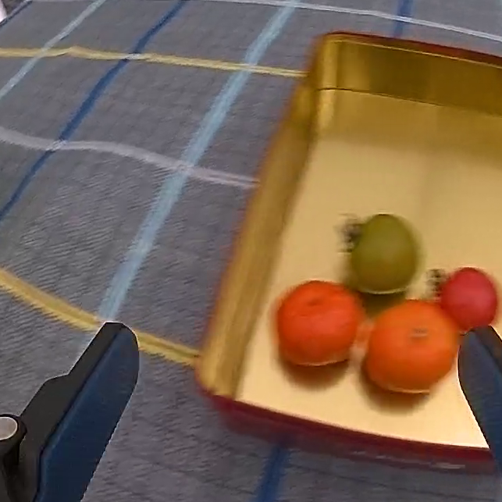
The physical width of the green fruit at <382, 261> comes out to 3.3cm.
The range from the camera to the orange at <413, 341> is 18.2cm.
The red tomato at <470, 296> is at a depth of 20.1cm.
